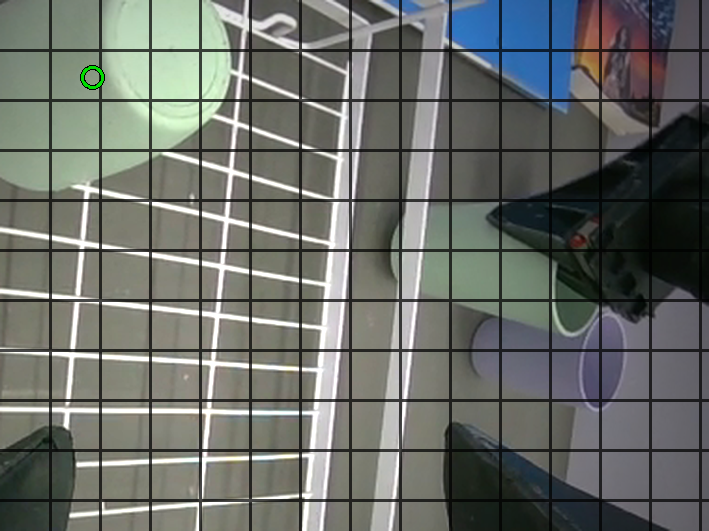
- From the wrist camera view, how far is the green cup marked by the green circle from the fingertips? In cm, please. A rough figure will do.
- About 15 centimetres.
